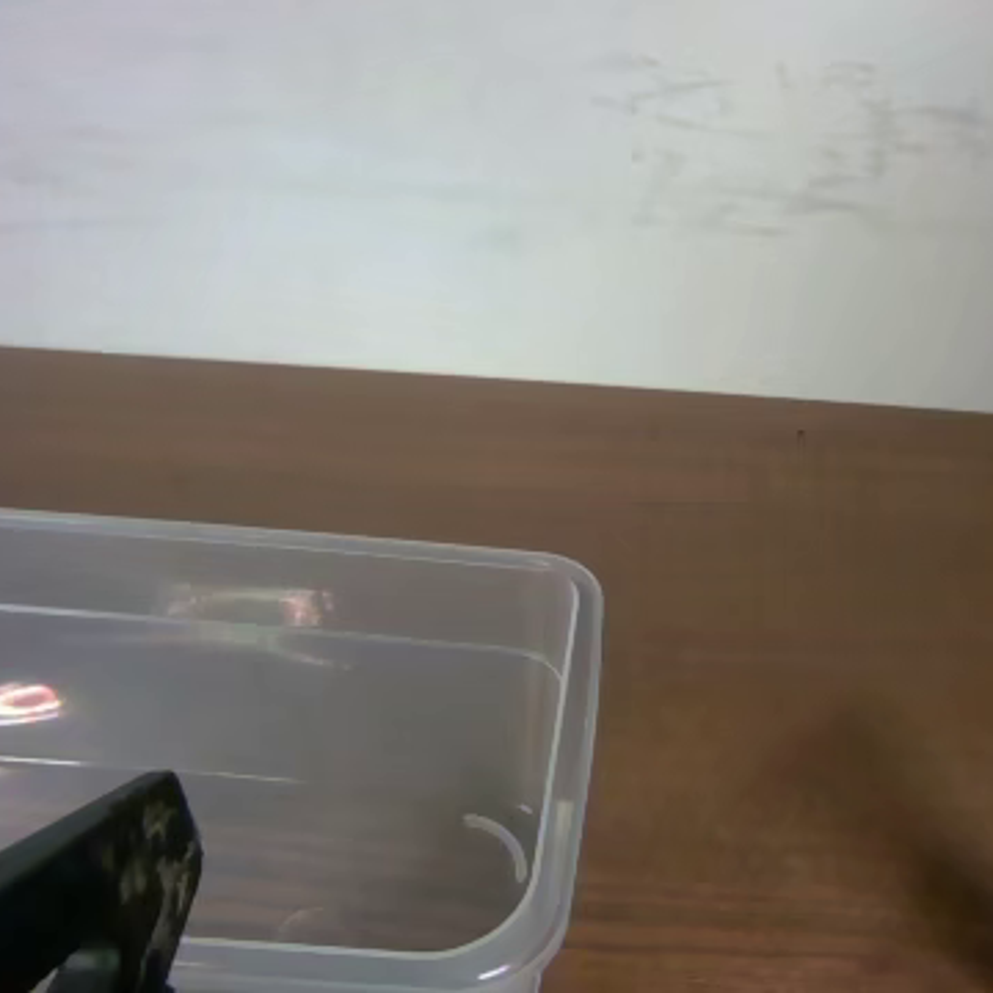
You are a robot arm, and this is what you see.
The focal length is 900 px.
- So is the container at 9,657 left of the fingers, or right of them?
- Left.
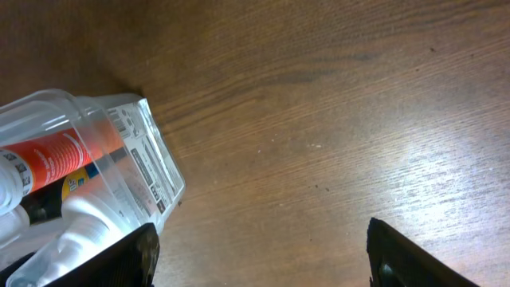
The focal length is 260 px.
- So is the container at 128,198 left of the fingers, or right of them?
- Left.
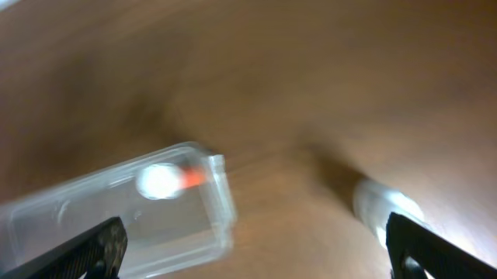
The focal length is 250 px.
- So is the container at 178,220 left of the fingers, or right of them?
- Left.
